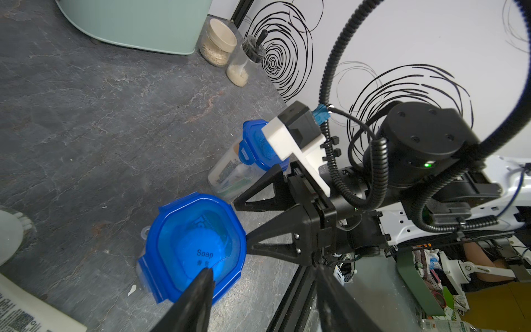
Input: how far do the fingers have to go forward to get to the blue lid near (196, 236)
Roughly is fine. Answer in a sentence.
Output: In the gripper's forward direction, the gap from the tips to the blue lid near (196, 236) measures 0.05 m.
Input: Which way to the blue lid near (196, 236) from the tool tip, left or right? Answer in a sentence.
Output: Relative to the gripper, the blue lid near (196, 236) is on the left.
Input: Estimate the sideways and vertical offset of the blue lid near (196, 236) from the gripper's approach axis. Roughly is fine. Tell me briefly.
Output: It's 0.06 m left and 0.03 m down.
